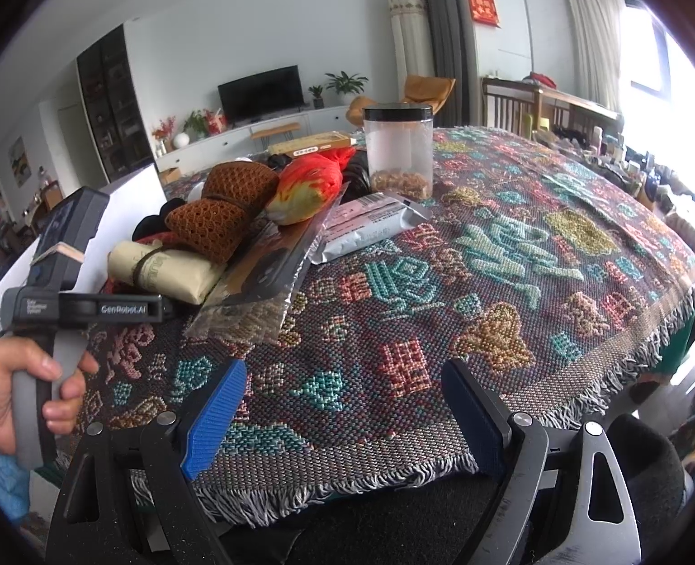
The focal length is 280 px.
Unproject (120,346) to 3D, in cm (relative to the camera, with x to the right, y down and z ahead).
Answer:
(-21.6, 6.1, 19.6)

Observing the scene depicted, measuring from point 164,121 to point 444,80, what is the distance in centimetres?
290.1

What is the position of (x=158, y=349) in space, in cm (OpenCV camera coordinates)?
(-16.1, 5.7, 19.3)

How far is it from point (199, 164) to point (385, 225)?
3.082m

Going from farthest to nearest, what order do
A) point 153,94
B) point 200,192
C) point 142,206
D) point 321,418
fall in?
point 153,94
point 142,206
point 200,192
point 321,418

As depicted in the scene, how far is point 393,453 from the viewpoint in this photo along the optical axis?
0.119 meters

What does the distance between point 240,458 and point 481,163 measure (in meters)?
0.525

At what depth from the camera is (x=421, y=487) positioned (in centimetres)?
10.8

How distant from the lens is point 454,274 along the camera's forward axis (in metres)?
0.220

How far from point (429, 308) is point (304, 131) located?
2.848m

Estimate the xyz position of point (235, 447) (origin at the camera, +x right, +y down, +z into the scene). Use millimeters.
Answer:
(-63, 94, 130)

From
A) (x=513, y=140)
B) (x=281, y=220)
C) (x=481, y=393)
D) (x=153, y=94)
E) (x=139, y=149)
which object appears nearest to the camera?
(x=481, y=393)

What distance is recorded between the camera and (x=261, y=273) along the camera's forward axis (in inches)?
8.27

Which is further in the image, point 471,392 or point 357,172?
point 357,172

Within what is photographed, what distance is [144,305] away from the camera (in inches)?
6.62

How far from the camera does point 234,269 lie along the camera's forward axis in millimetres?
243

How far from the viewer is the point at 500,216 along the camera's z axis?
10.93 inches

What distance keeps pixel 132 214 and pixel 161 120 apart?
3.072 meters

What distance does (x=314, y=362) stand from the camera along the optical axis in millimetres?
172

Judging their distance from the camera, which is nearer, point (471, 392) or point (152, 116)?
point (471, 392)

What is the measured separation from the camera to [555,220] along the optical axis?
0.885 feet

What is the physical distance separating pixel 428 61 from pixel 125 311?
3087 mm

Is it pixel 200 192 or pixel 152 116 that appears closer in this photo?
pixel 200 192
